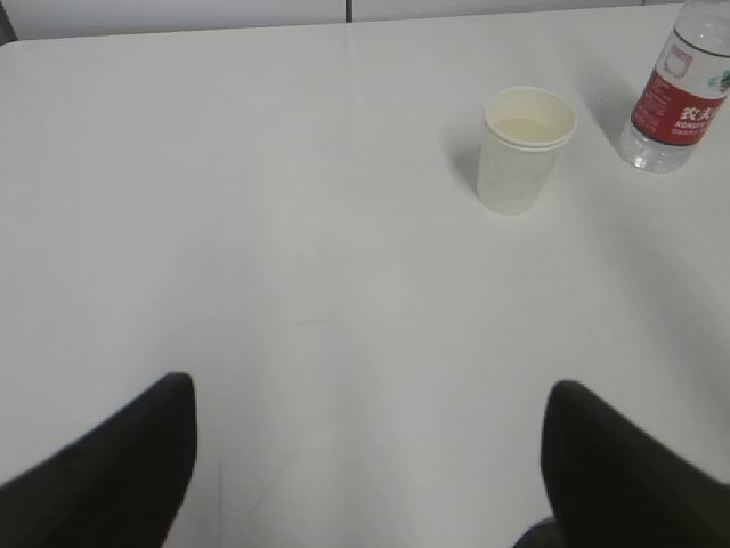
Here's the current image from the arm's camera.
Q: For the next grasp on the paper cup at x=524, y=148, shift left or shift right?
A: Right
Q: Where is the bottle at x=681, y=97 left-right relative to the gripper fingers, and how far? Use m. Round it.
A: 0.25 m right
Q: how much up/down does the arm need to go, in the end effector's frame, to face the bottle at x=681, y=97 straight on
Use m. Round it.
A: 0.03 m up
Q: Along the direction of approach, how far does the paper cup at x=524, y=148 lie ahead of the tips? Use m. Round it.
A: About 0.31 m
